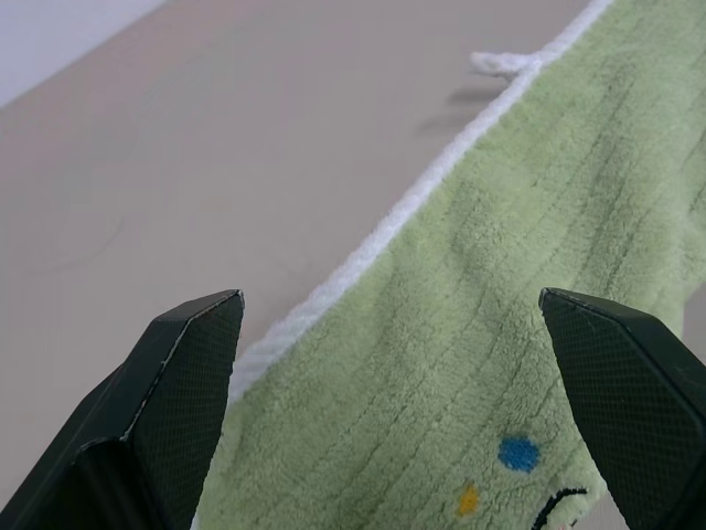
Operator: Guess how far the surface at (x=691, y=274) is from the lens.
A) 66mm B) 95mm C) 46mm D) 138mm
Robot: D
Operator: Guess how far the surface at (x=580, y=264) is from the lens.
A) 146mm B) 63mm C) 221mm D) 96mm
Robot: A
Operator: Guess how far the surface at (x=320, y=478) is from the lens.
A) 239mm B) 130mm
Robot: B
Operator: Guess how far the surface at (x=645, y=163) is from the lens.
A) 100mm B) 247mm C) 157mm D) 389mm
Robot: C
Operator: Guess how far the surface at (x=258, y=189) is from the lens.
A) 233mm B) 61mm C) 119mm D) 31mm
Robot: A
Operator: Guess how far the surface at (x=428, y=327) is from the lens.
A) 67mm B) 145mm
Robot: B
